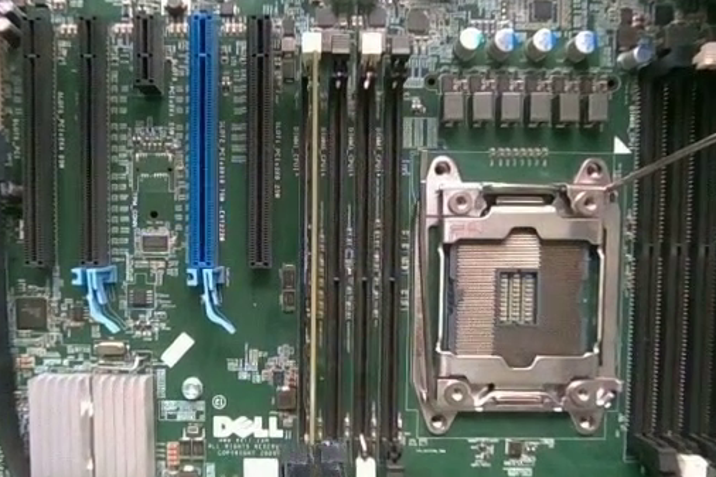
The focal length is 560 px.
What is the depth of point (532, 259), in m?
0.20
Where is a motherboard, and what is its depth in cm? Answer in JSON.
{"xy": [317, 201], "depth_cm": 20.5}
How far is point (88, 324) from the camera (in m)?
0.21
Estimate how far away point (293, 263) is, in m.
0.21
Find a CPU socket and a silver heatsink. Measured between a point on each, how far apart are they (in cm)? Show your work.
CPU socket: at (518, 275), depth: about 20.5 cm
Silver heatsink: at (91, 421), depth: about 20.5 cm
Offset across the image: about 16.7 cm
Depth offset = 20.5 - 20.5 = 0.0 cm
Distance = sqrt(offset across the image^2 + depth offset^2) = sqrt(16.7^2 + 0.0^2) = 16.7 cm
